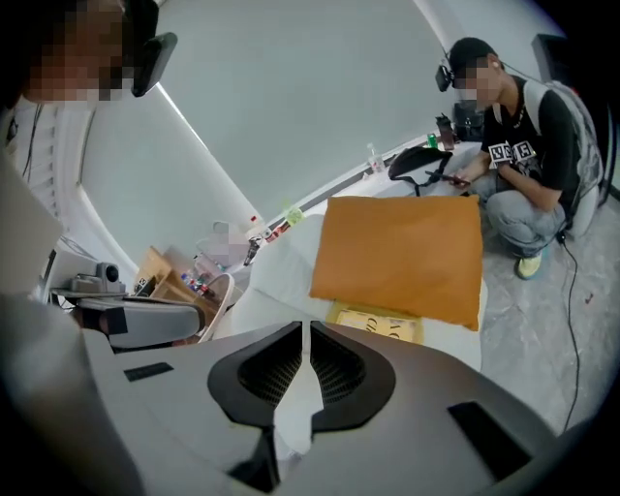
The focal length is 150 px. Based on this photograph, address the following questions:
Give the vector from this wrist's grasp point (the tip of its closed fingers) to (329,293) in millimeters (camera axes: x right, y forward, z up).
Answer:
(68, 339, -82)

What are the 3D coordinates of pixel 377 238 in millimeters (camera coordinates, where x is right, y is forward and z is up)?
(178, 368, 29)

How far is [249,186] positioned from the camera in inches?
31.50

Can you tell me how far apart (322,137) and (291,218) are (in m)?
0.472

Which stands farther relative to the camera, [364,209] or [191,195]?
[191,195]

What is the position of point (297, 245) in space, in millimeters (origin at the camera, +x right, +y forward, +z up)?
(-49, 572, 17)

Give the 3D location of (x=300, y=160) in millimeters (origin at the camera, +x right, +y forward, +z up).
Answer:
(-52, 732, 493)

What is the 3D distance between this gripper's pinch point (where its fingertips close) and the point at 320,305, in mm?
471

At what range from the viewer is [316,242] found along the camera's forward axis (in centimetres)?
55.7

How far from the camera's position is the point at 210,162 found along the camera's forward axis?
28.98 inches

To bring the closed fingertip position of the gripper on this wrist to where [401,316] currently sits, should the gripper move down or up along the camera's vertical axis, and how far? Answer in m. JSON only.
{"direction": "down", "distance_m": 0.132}

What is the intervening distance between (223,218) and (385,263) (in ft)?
3.490

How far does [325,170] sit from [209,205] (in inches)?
32.46

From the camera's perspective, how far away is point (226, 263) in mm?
1004

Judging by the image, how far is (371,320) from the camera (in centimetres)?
38.9

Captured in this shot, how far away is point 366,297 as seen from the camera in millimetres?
374

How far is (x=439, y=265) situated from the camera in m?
0.262

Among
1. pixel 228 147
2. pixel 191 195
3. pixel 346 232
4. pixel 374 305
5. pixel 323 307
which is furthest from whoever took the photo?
pixel 191 195

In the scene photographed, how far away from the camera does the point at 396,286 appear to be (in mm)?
317

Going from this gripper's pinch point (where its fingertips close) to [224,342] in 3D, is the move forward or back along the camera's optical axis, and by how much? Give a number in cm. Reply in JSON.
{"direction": "back", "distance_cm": 3.8}

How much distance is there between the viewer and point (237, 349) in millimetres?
64

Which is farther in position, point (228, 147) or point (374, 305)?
point (228, 147)

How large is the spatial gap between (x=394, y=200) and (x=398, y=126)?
0.644m

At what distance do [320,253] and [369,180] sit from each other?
1.991 ft

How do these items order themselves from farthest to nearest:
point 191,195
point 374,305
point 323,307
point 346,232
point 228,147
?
point 191,195, point 228,147, point 323,307, point 346,232, point 374,305

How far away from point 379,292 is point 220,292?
88.6 centimetres

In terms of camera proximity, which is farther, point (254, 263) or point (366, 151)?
point (366, 151)
